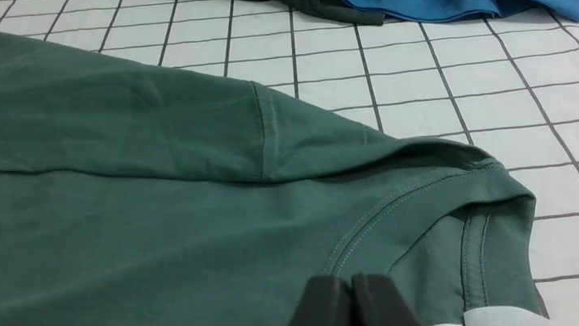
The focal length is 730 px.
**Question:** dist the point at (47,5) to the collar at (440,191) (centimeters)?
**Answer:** 43.6 cm

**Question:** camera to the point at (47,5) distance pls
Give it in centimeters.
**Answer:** 65.4 cm

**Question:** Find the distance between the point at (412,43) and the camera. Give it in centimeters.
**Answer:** 54.5 cm

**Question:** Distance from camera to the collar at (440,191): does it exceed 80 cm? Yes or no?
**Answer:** no

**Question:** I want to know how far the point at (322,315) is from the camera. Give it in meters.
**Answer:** 0.093 m

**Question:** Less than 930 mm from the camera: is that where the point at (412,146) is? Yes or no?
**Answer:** yes

